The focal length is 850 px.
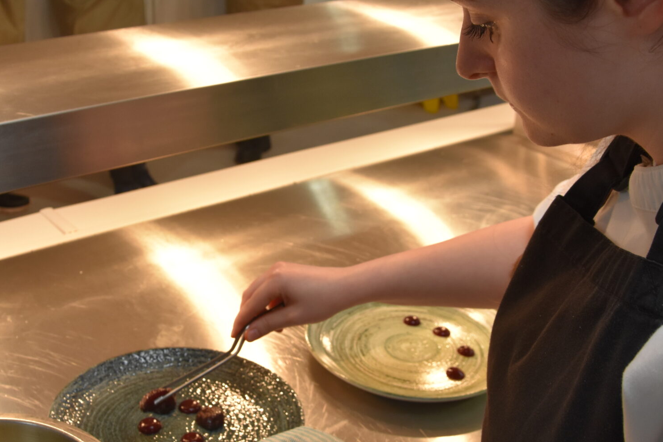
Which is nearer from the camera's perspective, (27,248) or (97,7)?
(27,248)

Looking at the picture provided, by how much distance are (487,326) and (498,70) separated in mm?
670

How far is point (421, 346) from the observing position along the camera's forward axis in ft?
4.45

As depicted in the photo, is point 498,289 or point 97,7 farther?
point 97,7

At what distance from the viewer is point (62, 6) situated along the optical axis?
172 inches

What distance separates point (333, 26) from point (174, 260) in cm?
51

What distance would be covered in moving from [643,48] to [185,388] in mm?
751

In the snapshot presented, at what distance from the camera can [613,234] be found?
0.98 meters

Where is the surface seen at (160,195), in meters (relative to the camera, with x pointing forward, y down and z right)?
(1.83, -0.06, -0.37)

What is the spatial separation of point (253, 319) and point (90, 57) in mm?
442

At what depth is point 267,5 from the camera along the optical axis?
4945 millimetres

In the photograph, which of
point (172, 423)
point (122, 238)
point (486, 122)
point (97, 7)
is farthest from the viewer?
point (97, 7)

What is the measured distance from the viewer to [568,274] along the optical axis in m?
0.96

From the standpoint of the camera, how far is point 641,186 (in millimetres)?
895

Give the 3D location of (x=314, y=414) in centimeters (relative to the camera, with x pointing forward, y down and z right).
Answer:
(120, 27, -2)

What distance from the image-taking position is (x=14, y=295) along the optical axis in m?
1.40

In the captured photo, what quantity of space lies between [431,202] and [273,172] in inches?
15.3

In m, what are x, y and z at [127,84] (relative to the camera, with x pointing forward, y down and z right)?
(1.06, -0.17, -0.26)

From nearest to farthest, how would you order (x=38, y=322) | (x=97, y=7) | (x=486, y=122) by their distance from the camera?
(x=38, y=322) → (x=486, y=122) → (x=97, y=7)

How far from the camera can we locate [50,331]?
132 cm

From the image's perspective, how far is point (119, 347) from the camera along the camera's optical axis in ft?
4.26

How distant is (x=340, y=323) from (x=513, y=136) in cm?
104
